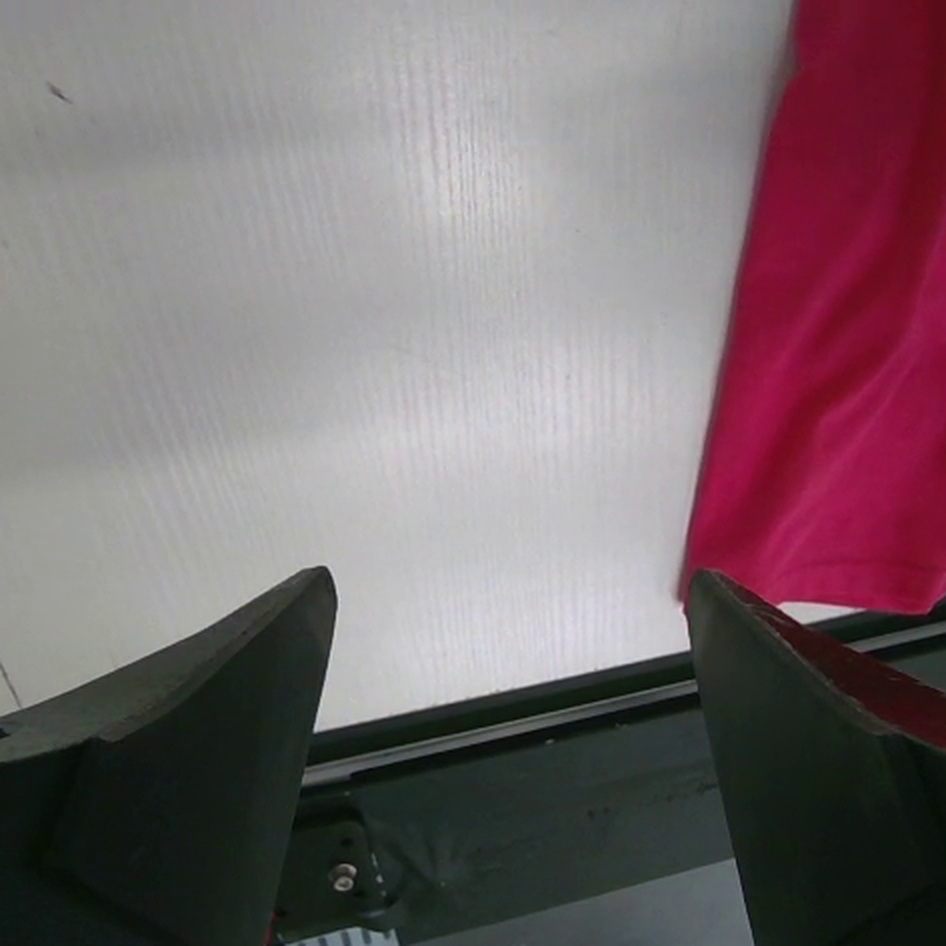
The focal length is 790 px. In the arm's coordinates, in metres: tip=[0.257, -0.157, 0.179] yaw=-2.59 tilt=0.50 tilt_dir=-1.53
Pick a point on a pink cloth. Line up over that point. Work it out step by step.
Pink cloth: at (945, 131)
Going straight down, the gripper lands at: (399, 351)
Offset right in the image ≈ 0.203 m
Offset up in the image ≈ 0.076 m
Image right, in the arm's axes = (cos(yaw), sin(yaw)) = (cos(-2.59), sin(-2.59)) = (-0.852, -0.524)
Image up, in the arm's axes = (-sin(yaw), cos(yaw)) = (0.524, -0.852)
Move = offset right × image right + offset up × image up = 0.203 × (-0.852, -0.524) + 0.076 × (0.524, -0.852) = (-0.133, -0.171) m
New position = tip + move = (0.257, -0.157) + (-0.133, -0.171) = (0.124, -0.328) m
Length of the move = √((-0.133)² + (-0.171)²) = 0.217 m
Lined up before moving (within 0.02 m)? 0.217 ≥ 0.02, so no
